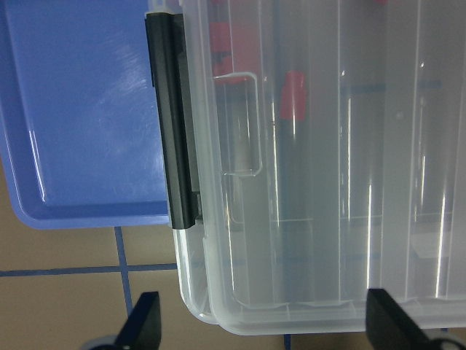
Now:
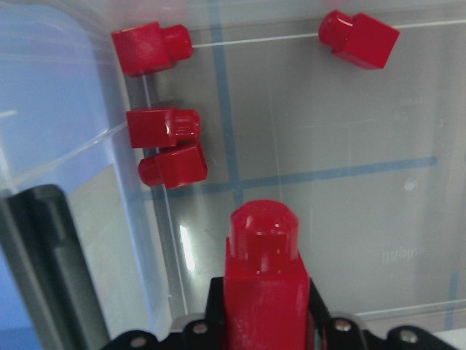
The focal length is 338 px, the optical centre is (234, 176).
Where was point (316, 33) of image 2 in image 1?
out of view
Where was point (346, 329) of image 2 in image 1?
on the gripper
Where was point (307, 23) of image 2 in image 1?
out of view
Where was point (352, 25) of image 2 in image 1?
out of view
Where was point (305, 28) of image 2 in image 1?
out of view
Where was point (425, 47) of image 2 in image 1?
out of view
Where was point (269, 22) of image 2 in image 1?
out of view
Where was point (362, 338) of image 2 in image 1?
on the gripper
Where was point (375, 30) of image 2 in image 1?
out of view
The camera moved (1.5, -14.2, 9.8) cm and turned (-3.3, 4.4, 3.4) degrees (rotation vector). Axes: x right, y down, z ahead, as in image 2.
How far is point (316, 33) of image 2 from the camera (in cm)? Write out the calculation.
In image 1: out of view, so can't triangulate
Depth by eye ≈ 29.8 cm
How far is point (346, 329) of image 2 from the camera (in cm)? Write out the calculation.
In image 1: it moves with the camera, so can't triangulate
Depth by eye ≈ 10.8 cm
